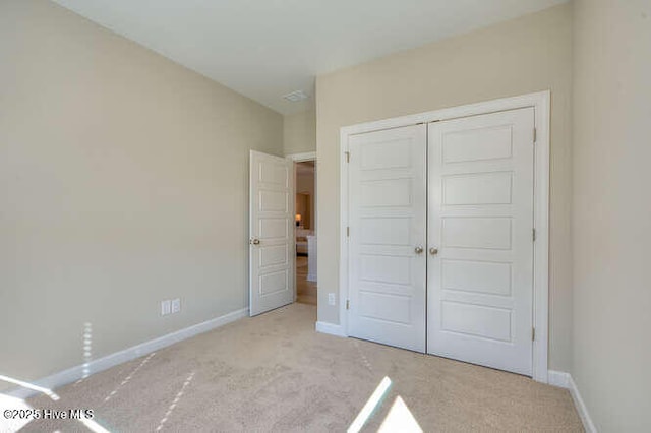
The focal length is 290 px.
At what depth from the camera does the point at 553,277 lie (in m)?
2.16

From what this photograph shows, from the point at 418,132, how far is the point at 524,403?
7.22 ft

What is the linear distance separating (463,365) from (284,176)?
10.3 ft

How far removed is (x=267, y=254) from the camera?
3926mm

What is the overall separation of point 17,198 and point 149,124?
1.15 meters

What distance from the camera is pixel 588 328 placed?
69.2 inches

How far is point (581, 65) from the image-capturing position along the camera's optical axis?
192cm

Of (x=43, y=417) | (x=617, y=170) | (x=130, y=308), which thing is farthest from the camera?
(x=130, y=308)

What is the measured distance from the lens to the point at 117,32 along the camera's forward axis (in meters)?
2.46

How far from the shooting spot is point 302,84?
3.46 metres

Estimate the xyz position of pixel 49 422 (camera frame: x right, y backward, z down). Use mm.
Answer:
(-1653, -1730, 1233)

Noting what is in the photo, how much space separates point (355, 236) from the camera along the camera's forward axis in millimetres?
3002

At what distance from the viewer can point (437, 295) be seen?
260 centimetres

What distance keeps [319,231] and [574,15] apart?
106 inches

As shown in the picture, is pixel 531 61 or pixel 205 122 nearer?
pixel 531 61

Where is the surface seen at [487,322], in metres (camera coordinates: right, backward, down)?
(1.35, -2.40, 0.88)

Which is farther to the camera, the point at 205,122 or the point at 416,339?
the point at 205,122

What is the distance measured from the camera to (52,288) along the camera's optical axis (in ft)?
6.89

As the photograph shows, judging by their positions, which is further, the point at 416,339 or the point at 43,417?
the point at 416,339

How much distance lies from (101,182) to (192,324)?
1.67 metres

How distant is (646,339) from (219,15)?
312cm

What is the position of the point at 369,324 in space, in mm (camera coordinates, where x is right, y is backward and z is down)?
(448, -2930, 1098)

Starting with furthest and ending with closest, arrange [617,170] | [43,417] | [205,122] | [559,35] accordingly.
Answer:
[205,122], [559,35], [43,417], [617,170]
